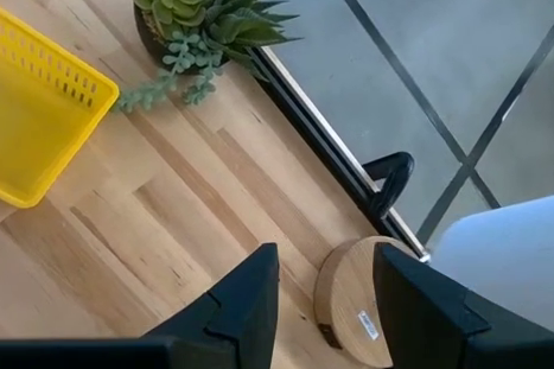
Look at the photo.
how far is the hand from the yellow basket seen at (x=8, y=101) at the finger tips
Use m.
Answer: 0.329
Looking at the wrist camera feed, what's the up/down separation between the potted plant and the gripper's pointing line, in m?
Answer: up by 0.081
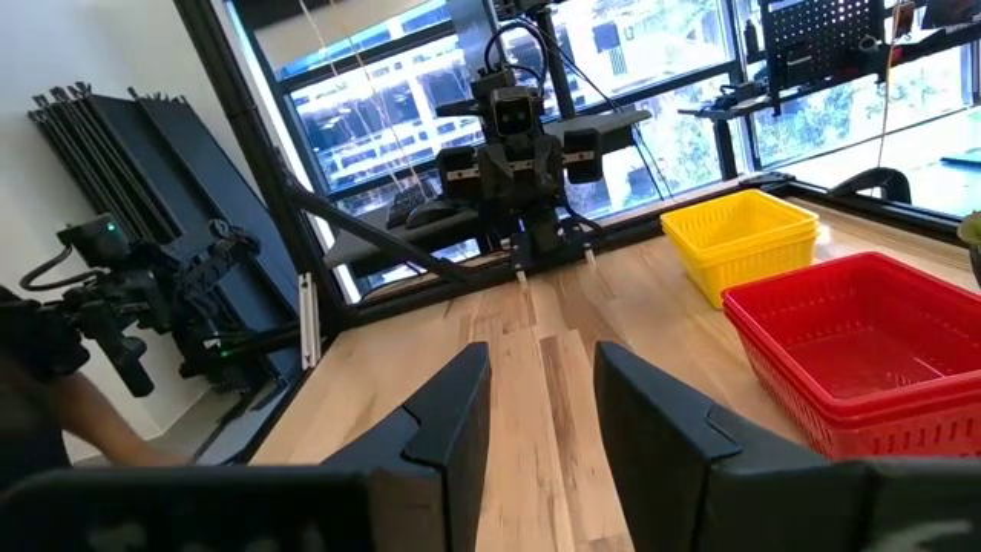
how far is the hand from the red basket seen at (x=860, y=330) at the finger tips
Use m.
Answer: 0.394
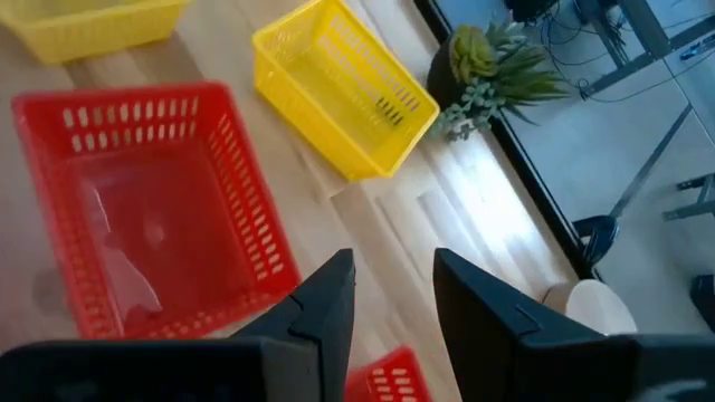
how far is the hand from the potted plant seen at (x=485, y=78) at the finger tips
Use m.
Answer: 0.349
